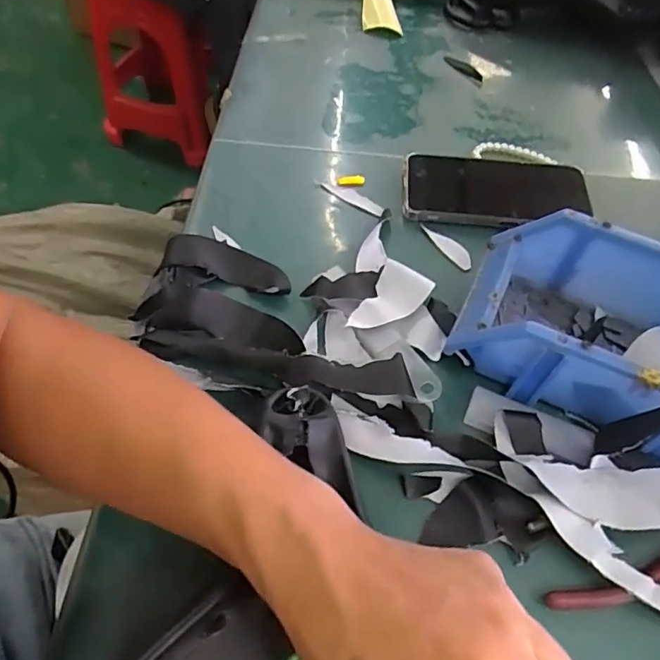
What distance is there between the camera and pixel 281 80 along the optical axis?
0.599m

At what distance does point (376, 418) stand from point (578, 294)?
202mm

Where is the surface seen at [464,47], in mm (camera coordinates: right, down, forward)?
(181, -381, 698)

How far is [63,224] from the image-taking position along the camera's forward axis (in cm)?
89.5

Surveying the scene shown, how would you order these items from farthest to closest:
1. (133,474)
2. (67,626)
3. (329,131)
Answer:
(329,131)
(67,626)
(133,474)

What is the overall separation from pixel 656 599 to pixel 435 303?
219 mm

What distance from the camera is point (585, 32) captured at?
26.79 inches

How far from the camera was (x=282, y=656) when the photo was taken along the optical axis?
0.784ft

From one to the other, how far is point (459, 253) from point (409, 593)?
30.4 cm

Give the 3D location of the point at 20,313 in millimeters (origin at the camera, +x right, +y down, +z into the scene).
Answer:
(-154, -9, 265)

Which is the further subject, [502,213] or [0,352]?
[502,213]

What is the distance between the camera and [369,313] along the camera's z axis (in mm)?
390

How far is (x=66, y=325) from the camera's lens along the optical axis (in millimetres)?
280

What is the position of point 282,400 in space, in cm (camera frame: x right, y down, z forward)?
(-2.8, 4.1, 31.9)

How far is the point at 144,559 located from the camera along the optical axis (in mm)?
300

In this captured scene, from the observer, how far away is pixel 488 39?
2.282ft

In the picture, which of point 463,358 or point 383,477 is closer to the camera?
point 383,477

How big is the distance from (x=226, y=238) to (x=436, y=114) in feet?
0.958

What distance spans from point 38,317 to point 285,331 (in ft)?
0.505

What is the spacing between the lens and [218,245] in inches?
16.56

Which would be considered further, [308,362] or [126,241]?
[126,241]

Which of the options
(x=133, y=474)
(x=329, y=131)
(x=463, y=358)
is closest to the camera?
(x=133, y=474)

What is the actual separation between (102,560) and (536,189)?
43.4cm
